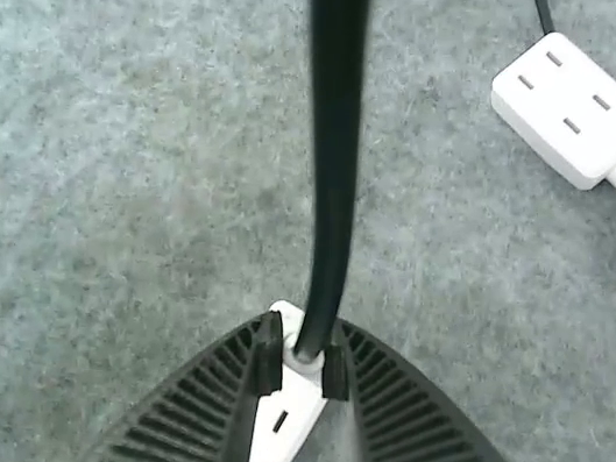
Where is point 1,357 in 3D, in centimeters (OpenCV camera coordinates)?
(-10.7, 4.4, 19.1)

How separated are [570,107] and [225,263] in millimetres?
130

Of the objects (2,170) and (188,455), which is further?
(2,170)

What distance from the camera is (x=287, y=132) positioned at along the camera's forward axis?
0.200 meters

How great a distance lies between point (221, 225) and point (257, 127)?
4.0cm

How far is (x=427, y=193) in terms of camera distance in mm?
190

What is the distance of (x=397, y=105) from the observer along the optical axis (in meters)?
0.199

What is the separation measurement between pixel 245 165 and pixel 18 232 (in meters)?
0.087

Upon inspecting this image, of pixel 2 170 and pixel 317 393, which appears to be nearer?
pixel 317 393

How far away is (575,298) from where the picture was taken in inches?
6.99

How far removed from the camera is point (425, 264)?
0.185 meters

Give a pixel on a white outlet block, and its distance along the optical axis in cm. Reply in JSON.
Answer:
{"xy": [571, 111], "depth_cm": 17.0}

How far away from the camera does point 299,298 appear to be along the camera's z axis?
7.32 inches

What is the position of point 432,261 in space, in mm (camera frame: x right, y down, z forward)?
(44, 11, 185)

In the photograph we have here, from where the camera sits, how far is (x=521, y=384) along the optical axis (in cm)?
17.3

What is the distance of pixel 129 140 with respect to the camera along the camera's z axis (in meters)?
0.205

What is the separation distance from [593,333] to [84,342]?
0.175 m

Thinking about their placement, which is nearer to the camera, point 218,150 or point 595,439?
point 595,439

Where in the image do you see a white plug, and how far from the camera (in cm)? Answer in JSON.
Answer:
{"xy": [285, 409], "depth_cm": 15.8}
